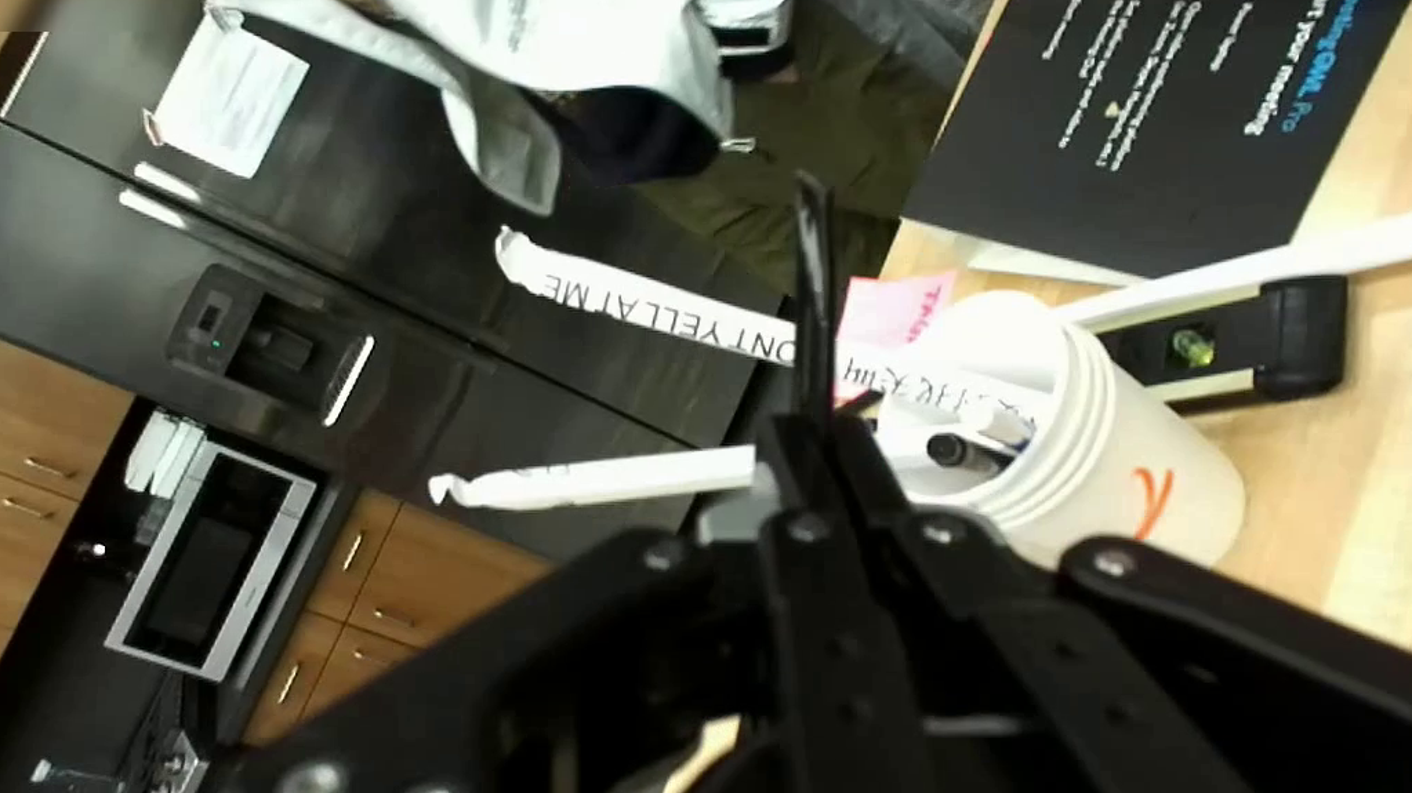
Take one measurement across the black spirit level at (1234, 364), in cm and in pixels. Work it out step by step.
Actual size: about 4.1 cm
Opposite edges: (1224, 305), (1242, 405)
Apparent size = sqrt((1242 - 1224)^2 + (405 - 305)^2) = 102 px
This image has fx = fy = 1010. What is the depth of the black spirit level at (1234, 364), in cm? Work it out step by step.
Depth = focal length * actual size / apparent size = 1010 * 4.1 / 102 = 40.6 cm
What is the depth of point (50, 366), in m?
2.369
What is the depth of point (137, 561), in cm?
263.6
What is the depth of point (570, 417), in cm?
246.5
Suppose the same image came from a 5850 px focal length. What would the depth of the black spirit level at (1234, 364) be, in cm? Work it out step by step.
Depth = focal length * actual size / apparent size = 5850 * 4.1 / 102 = 235.1 cm
